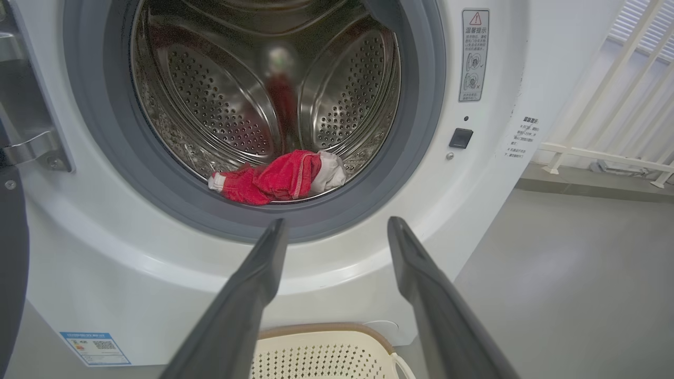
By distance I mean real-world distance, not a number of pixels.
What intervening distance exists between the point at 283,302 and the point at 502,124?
342 millimetres

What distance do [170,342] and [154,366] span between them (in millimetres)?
106

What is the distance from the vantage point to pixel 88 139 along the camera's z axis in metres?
0.208

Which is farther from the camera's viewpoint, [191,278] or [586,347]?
[586,347]

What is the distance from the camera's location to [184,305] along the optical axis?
31.8cm

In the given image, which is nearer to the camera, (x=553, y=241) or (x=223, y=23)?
(x=223, y=23)

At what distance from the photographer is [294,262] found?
1.091 feet

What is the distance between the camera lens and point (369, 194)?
295 millimetres

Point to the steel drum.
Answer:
(227,105)

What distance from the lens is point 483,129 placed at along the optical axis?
0.266m

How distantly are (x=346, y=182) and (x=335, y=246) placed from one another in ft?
0.279

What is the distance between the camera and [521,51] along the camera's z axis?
217 mm

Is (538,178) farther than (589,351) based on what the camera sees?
Yes

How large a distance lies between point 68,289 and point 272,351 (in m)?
0.268

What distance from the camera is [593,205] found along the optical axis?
121.0cm

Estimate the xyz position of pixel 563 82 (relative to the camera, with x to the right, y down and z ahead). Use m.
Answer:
(0.218, -0.096, 0.236)

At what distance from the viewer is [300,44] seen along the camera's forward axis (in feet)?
1.426

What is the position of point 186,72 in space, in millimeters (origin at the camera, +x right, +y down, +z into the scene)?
(-241, -177, 404)
